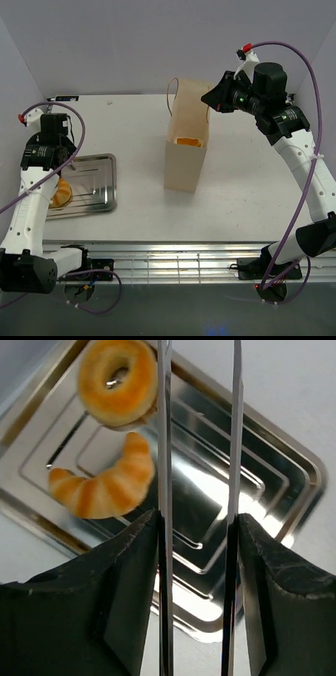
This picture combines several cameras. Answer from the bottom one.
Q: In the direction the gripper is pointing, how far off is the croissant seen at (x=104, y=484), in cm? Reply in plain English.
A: Projected onto the approach axis, the distance from the fingertips to the croissant seen at (x=104, y=484) comes to 13 cm.
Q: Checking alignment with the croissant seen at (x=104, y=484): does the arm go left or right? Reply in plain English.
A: From the hand's current position, the croissant seen at (x=104, y=484) is to the left.
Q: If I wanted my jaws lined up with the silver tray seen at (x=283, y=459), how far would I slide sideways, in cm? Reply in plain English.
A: The lateral shift required before the jaws line up with the silver tray seen at (x=283, y=459) is 9 cm right.
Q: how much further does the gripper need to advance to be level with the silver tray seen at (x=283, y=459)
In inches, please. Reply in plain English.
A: To be level with the silver tray seen at (x=283, y=459), the gripper must still advance 8 in.
